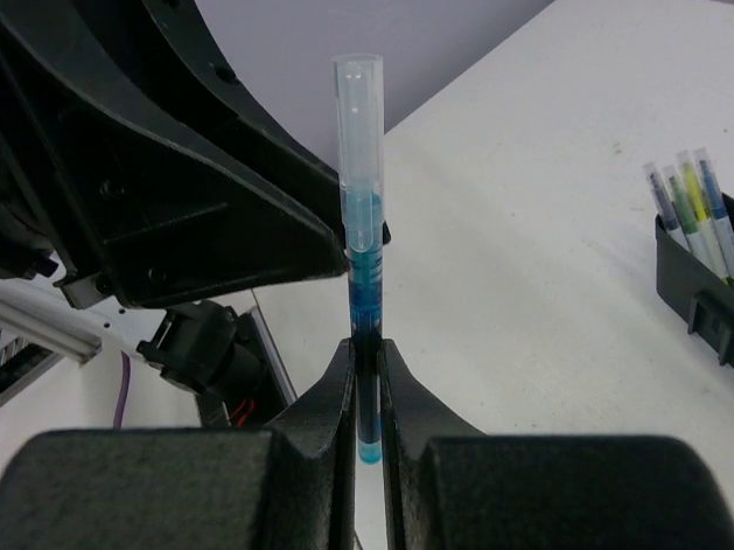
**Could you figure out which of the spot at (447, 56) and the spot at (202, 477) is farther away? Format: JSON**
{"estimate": "spot at (447, 56)"}

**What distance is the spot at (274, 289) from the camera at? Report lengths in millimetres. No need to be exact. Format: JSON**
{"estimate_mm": 644}

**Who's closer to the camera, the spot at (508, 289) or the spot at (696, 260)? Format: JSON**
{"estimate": "spot at (696, 260)"}

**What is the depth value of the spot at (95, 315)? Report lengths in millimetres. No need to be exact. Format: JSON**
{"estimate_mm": 422}

